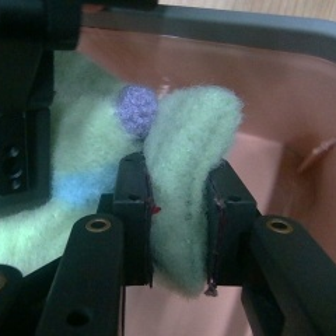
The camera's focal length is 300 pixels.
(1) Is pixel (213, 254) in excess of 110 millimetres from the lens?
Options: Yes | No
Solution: No
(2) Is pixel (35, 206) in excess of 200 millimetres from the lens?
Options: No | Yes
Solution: No
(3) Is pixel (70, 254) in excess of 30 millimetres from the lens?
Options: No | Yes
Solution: Yes
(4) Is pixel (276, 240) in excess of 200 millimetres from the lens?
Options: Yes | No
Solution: No
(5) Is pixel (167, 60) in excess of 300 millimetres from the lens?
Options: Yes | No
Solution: No
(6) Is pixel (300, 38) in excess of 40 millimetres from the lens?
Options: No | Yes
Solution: Yes
